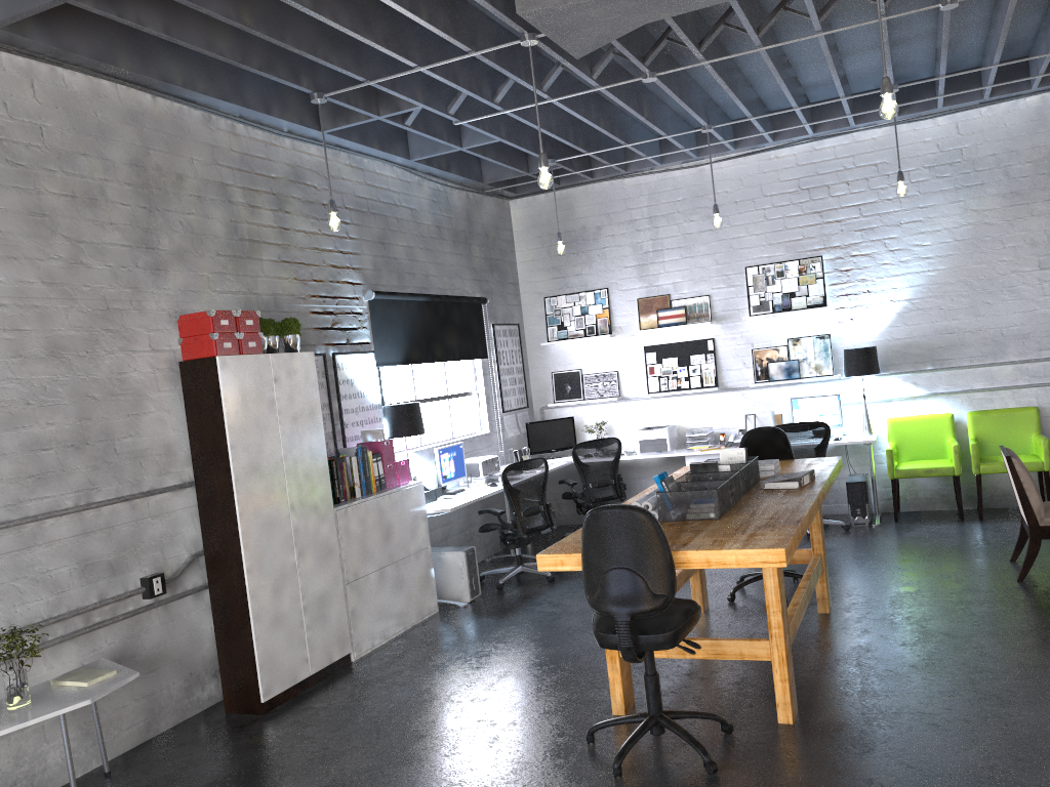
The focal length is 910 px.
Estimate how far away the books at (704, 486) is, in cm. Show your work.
Endpoints: (681, 484), (723, 484)
Actual size ≈ 22.9 cm
Apparent size = 723 - 681 = 42 px
Distance = focal length × actual size / apparent size = 910 × 22.9 / 42 = 496.2 cm
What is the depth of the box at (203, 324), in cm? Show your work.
Endpoints: (178, 326), (236, 320)
Actual size ≈ 33.4 cm
Apparent size = √((236 - 178)² + (326 - 320)²) = 58 px
Distance = focal length × actual size / apparent size = 910 × 33.4 / 58 = 524.0 cm
